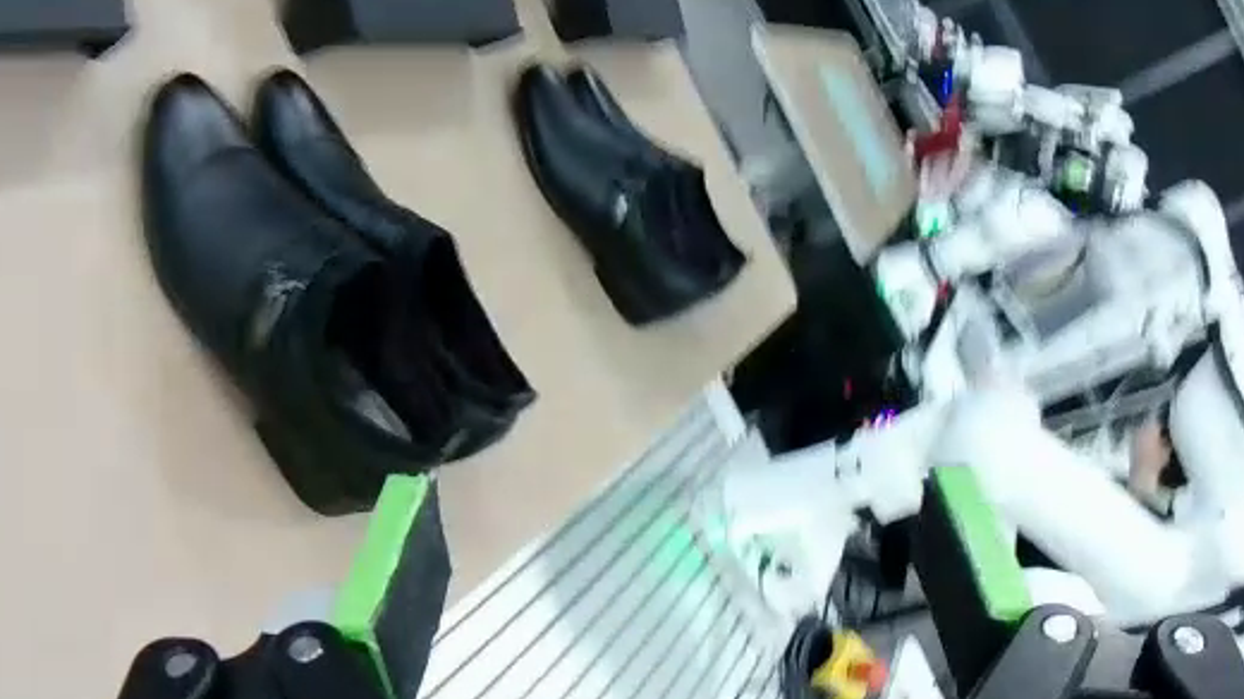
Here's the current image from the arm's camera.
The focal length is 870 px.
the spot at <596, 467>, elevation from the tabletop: 0.000 m
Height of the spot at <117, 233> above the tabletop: 0.000 m
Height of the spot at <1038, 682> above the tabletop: 0.388 m
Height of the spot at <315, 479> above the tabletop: 0.022 m
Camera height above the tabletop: 0.411 m
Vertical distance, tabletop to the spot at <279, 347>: 0.059 m
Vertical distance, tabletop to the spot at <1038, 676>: 0.388 m
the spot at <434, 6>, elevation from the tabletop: 0.065 m
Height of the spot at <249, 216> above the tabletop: 0.058 m
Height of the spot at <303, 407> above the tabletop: 0.050 m
